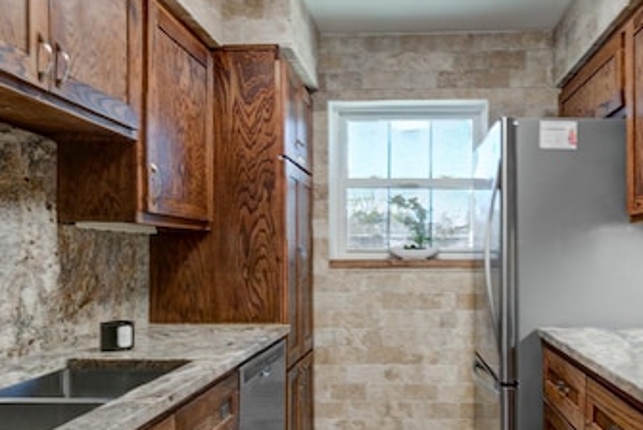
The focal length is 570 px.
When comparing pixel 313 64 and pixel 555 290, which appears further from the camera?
pixel 313 64

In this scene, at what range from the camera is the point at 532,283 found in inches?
85.5

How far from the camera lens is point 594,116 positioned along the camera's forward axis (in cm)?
260

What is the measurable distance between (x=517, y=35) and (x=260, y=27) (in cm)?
157

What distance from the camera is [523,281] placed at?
2.18 m

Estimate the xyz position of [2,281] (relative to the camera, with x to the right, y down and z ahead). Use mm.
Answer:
(-939, 203, 1851)

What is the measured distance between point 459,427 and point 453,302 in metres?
0.72

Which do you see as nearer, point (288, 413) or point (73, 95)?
point (73, 95)

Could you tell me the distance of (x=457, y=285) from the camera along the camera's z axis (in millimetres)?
3224

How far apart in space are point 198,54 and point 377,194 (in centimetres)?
140

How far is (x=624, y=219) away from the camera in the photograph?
2122 millimetres

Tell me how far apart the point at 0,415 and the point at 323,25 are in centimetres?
257

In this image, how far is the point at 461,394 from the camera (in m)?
3.17

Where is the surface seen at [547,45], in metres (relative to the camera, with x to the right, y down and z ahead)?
(1.36, -1.01, 3.26)

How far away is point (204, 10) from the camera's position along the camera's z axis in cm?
251

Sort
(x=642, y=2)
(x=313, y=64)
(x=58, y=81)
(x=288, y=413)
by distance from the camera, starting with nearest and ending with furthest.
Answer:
1. (x=58, y=81)
2. (x=642, y=2)
3. (x=288, y=413)
4. (x=313, y=64)

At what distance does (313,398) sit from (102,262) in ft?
4.91

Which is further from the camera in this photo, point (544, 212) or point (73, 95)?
point (544, 212)

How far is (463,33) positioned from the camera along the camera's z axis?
3.34 meters

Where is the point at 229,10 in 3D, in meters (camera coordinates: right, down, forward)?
(-0.41, -0.94, 2.75)

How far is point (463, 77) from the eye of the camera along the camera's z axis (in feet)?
10.9

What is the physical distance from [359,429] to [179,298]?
1.33 m

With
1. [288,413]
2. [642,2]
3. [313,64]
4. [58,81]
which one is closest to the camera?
[58,81]
